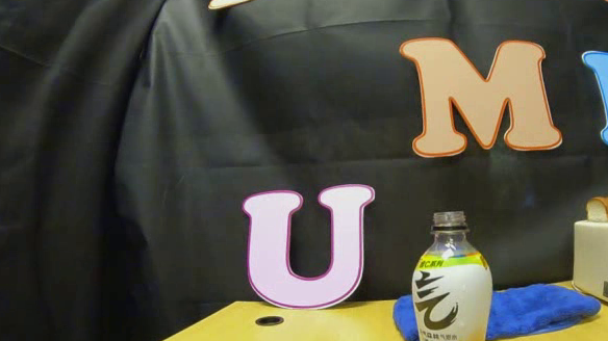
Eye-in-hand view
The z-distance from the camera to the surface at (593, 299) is 307 mm.
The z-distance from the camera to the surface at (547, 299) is 355 mm.
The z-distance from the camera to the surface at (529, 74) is 610 mm.
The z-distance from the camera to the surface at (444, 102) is 645 mm.
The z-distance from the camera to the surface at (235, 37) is 795 mm.
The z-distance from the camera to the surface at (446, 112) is 641 mm.
